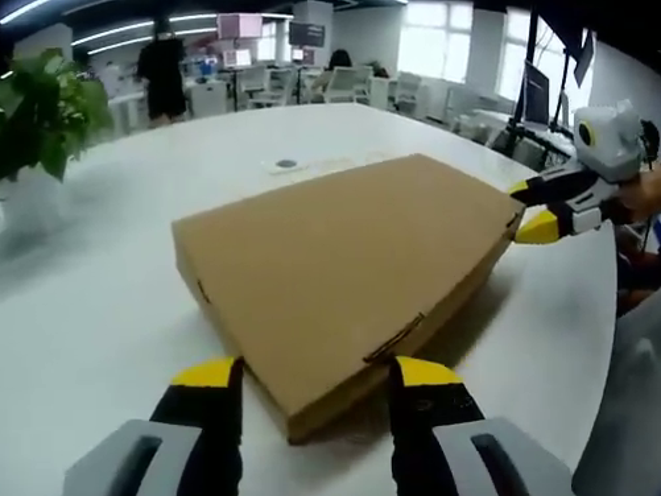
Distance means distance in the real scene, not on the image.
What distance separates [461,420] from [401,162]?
0.810 ft

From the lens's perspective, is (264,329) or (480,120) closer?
(264,329)

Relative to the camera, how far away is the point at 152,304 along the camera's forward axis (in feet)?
0.73

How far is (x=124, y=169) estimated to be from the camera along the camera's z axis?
1.555ft

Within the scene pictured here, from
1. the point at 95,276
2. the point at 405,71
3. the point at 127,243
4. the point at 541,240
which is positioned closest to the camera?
the point at 541,240

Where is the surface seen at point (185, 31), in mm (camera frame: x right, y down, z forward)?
(-2931, -4442, 3826)

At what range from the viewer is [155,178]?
43.5 centimetres

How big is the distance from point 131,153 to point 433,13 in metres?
5.80

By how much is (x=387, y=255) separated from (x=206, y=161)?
1.571 feet

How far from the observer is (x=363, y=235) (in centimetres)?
16.7

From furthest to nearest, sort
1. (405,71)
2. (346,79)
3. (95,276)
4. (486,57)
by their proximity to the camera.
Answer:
(405,71) → (486,57) → (346,79) → (95,276)

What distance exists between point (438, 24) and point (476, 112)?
3.47 m

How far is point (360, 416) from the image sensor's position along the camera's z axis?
0.17m

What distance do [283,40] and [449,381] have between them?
6.74 m

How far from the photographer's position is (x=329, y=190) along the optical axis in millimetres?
207

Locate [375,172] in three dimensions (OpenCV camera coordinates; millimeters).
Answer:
(41, -68, 243)

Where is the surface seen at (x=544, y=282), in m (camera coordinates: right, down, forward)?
(0.281, 0.049, 0.285)

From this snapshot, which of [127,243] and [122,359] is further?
[127,243]

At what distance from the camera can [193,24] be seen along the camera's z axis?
12.537 ft

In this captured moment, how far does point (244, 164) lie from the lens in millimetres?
492

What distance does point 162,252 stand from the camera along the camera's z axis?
281 millimetres

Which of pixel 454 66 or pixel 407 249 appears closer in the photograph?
pixel 407 249

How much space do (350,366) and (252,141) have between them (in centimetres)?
61.5
